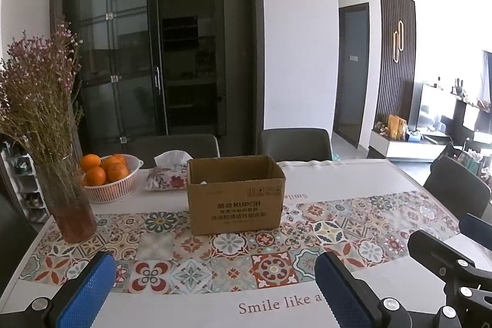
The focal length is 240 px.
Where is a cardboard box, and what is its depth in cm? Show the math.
Position in the image: (240, 196)
Opposite edges: (187, 197), (284, 191)
Apparent span = √((284 - 187)² + (197 - 191)²) = 97 px
Real span ≈ 23.2 cm
Distance from the camera = focal length · real span / apparent span = 240 · 23.2 / 97 = 57.4 cm
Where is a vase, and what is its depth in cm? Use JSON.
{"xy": [59, 177], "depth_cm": 50.3}
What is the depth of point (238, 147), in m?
2.10
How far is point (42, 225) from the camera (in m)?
1.80
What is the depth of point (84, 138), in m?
1.84
